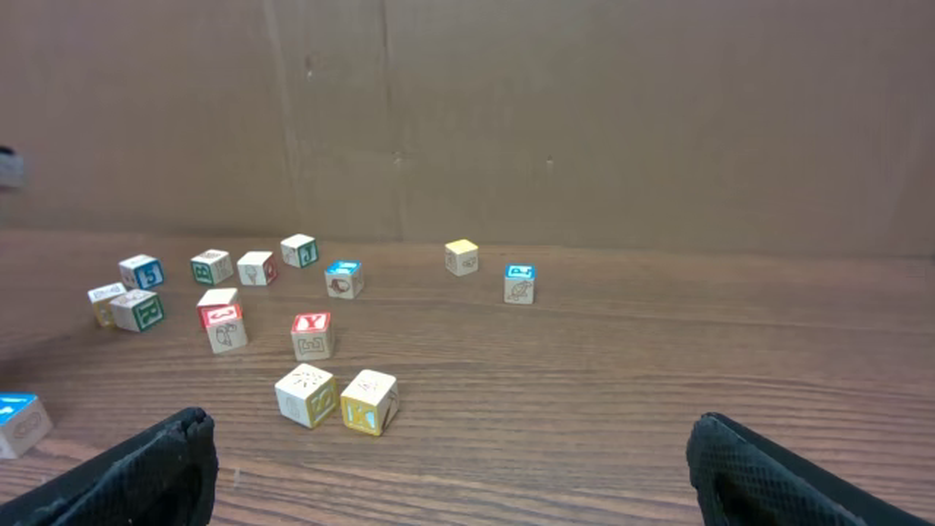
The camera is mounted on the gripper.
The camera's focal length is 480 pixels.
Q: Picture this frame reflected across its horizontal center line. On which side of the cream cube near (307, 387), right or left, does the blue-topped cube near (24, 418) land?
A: left
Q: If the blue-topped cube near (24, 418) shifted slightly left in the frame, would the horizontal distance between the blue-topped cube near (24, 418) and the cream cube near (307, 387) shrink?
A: no
